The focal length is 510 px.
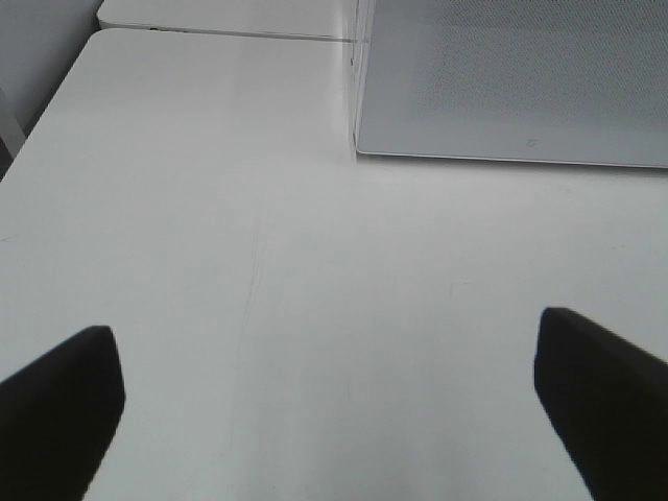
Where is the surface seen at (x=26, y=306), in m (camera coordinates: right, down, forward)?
(-0.239, 0.062, 0.407)

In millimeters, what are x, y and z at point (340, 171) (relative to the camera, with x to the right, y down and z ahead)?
(9, -57, 522)

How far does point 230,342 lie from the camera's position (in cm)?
39.1

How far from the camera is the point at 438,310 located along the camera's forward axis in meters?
0.415

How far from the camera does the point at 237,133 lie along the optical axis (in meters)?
0.559

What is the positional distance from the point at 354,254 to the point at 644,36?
0.982ft

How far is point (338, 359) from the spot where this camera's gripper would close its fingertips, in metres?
0.271

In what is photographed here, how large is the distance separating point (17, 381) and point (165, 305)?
0.330m

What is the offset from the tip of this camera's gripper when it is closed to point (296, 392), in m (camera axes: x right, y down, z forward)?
(-0.025, 0.085, 0.245)

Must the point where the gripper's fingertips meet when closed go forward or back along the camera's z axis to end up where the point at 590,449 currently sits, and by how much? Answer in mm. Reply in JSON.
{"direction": "back", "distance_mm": 18}

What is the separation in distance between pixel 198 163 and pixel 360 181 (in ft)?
0.543

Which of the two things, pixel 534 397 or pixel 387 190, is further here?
pixel 387 190

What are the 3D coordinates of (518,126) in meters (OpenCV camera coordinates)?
(0.178, -0.096, 0.495)

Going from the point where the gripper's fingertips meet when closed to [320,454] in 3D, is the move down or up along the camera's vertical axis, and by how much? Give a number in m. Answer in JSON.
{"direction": "down", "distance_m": 0.116}

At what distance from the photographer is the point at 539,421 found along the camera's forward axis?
0.358m

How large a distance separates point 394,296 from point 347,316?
4.4 centimetres

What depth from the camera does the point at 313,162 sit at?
531mm

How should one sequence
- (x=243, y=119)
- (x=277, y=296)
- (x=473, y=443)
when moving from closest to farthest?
1. (x=473, y=443)
2. (x=277, y=296)
3. (x=243, y=119)

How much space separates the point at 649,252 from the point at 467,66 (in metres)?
0.232

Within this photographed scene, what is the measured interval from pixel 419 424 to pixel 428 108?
0.906 ft

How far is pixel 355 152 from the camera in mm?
543

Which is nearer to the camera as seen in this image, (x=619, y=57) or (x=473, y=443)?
(x=473, y=443)

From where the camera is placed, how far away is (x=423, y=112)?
0.481m

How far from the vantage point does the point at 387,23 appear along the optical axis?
419mm

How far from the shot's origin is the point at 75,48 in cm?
69.9

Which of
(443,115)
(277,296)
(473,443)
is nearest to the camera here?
(473,443)
